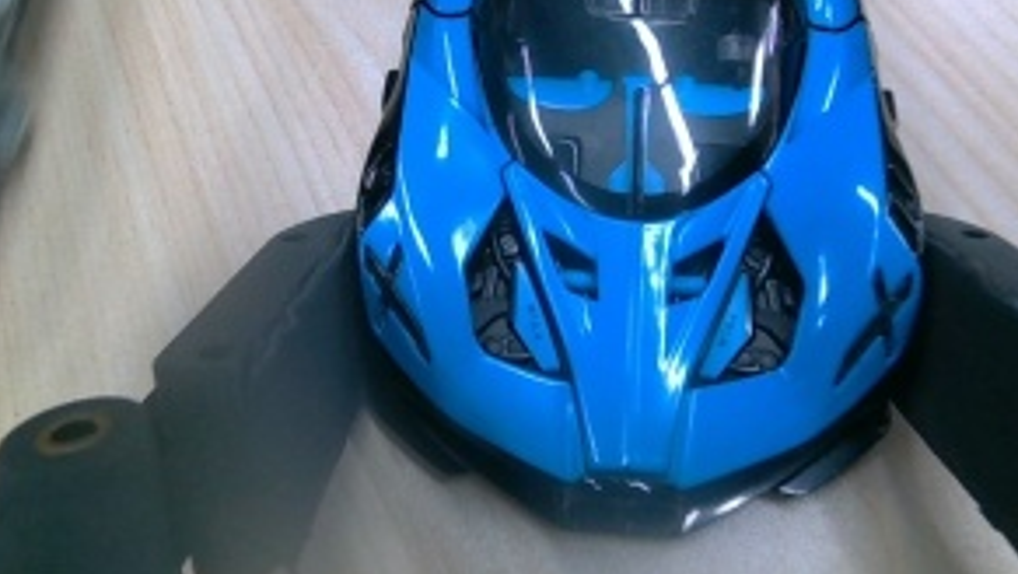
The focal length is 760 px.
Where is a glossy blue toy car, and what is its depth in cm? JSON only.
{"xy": [641, 211], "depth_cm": 7.6}
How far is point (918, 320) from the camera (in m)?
0.080
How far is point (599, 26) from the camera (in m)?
0.081
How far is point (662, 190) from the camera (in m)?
0.076
